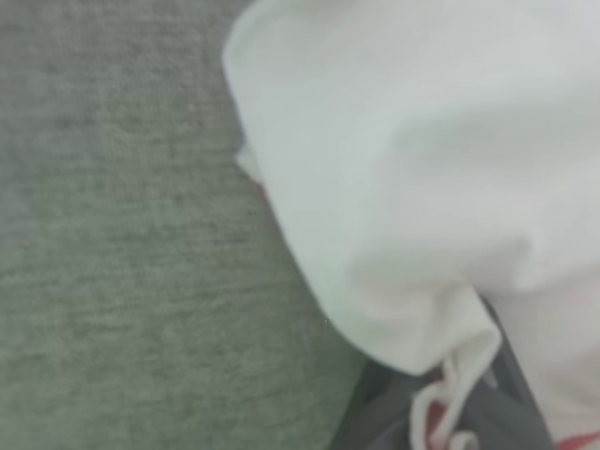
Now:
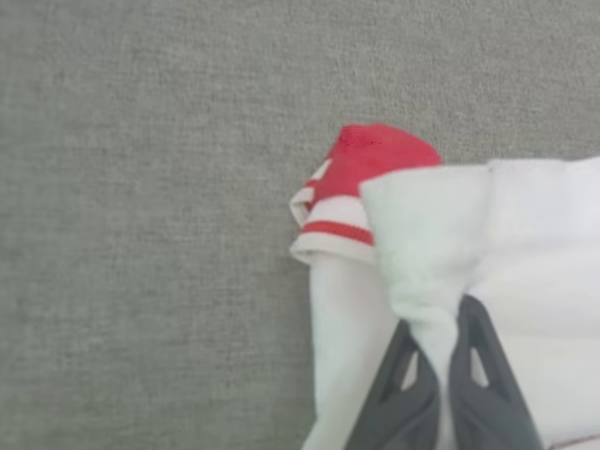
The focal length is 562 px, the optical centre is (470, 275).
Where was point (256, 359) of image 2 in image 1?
[221, 153]
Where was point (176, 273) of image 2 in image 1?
out of view
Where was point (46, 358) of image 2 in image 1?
out of view
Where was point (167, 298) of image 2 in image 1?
[46, 38]
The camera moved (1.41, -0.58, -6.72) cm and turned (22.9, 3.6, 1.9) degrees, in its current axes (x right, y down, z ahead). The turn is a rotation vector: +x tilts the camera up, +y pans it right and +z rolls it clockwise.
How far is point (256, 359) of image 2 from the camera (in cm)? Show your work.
In image 1: (221, 153)
Lens distortion: small
With the camera's turn undone = (221, 153) rotated by (-22.9, -3.6, -1.9) degrees = (178, 390)
Disparity in x = 178 - 256 = -78 px
Pixels from centre = 178 - 470 = -292 px
Depth = (focal length × move right - pixels from centre × move ahead) / disparity = (562 × 1.41 - (-292) × (-6.72)) / (-78) = (792.42 - 1962.24) / (-78) = -1169.82 / (-78) = 15.0 cm
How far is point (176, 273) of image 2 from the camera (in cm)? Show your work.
In image 1: out of view, so can't triangulate
Estimated depth ≈ 15.1 cm
